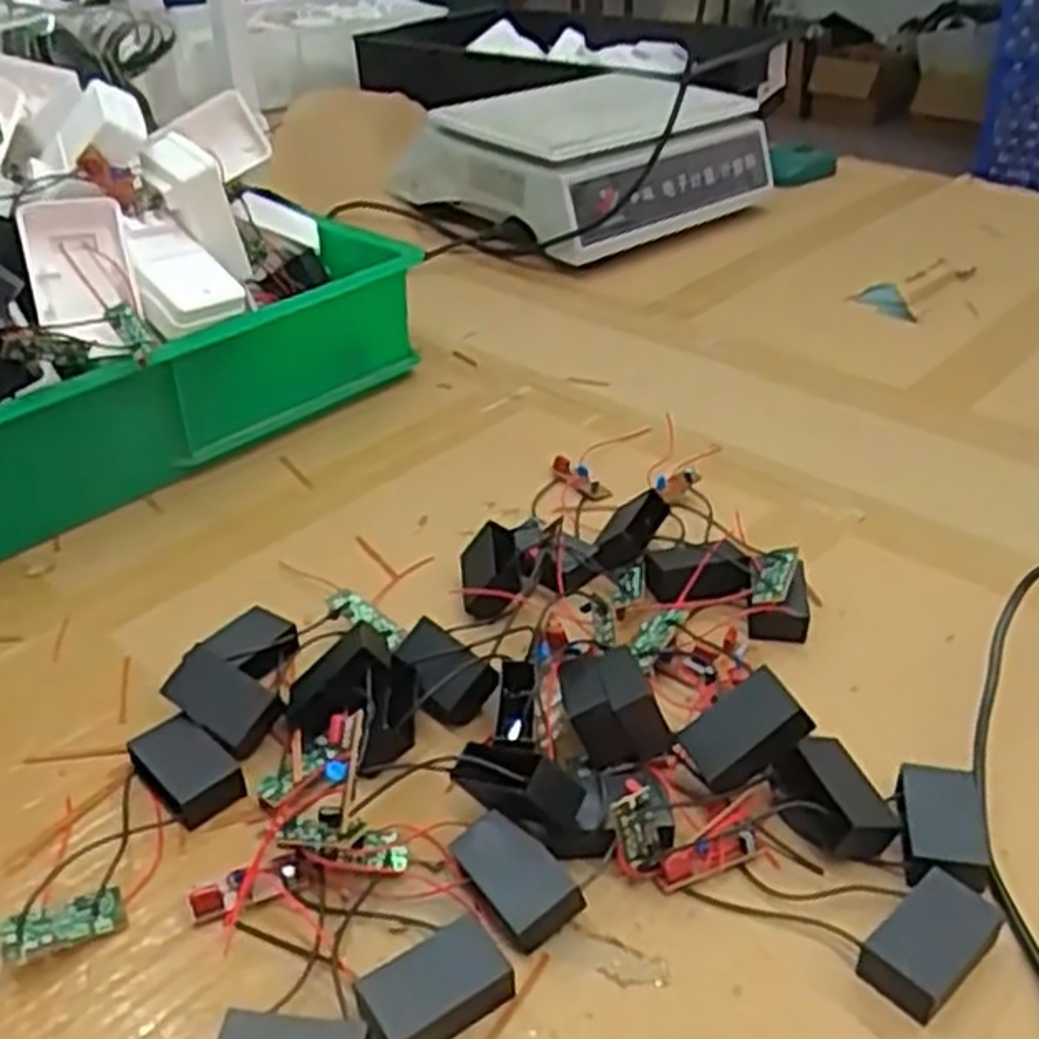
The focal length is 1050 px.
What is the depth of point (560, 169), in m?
1.012
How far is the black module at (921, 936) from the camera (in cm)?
37.6
